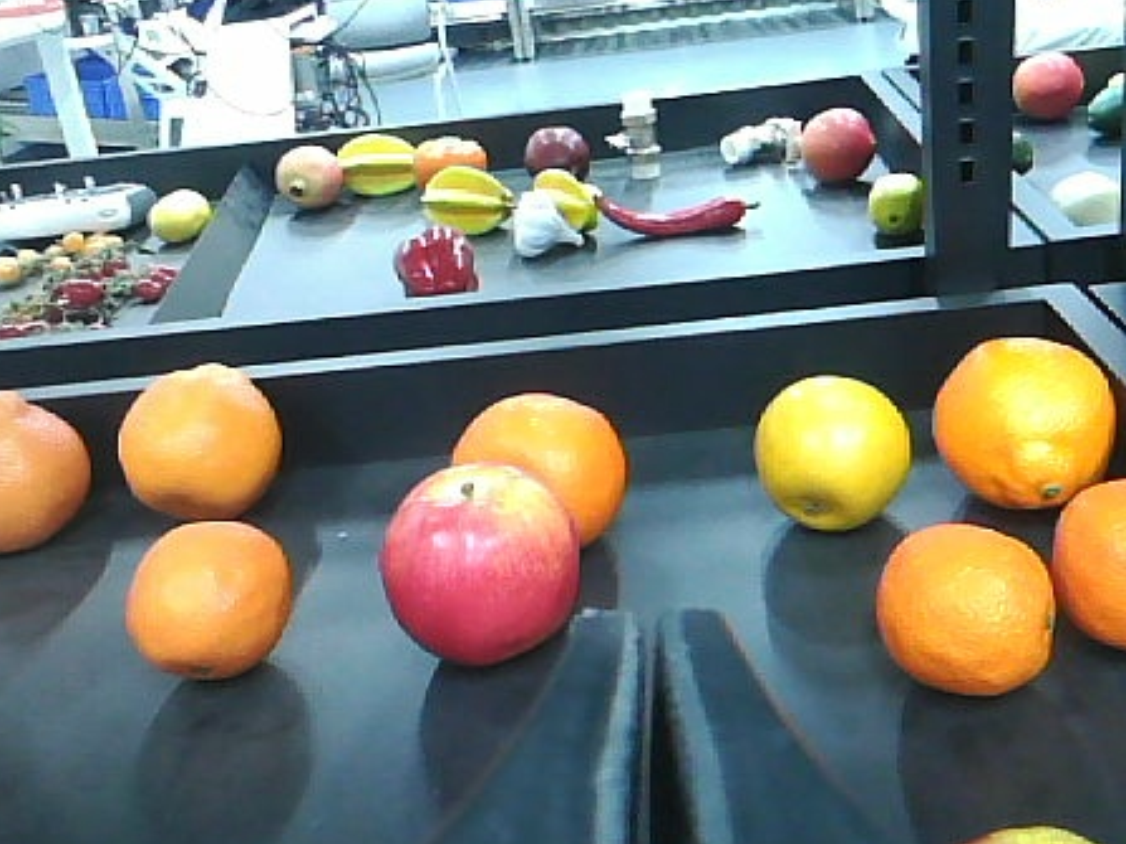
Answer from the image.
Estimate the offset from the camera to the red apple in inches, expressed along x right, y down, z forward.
(-2.9, 2.9, 22.7)
